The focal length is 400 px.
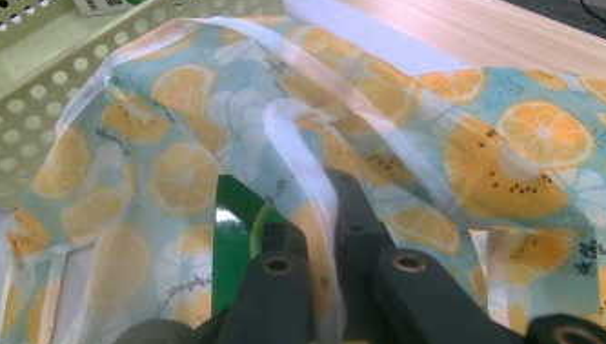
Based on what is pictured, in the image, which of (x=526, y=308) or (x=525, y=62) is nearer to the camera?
(x=526, y=308)

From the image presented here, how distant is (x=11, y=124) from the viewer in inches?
8.96

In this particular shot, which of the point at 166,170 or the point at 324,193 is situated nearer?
the point at 324,193

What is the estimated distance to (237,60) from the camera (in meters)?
0.154

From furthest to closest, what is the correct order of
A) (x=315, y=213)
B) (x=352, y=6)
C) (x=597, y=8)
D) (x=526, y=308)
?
(x=597, y=8)
(x=352, y=6)
(x=526, y=308)
(x=315, y=213)

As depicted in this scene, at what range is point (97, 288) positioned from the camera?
8.53 inches

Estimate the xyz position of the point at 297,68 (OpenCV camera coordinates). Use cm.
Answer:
(-0.2, -4.1, 15.9)

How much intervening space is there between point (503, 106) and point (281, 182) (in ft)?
0.678

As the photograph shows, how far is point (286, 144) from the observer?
107mm

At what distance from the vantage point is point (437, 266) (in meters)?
0.072

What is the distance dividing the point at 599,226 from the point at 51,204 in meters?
0.302

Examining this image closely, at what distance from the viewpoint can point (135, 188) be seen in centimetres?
23.4

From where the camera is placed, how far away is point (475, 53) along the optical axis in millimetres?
317

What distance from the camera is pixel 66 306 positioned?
0.700 feet

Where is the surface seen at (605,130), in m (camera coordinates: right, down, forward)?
(0.176, -0.024, 0.238)

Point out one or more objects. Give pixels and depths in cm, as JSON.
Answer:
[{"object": "basket", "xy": [35, 77], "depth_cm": 21.9}]

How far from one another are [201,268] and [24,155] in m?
0.142
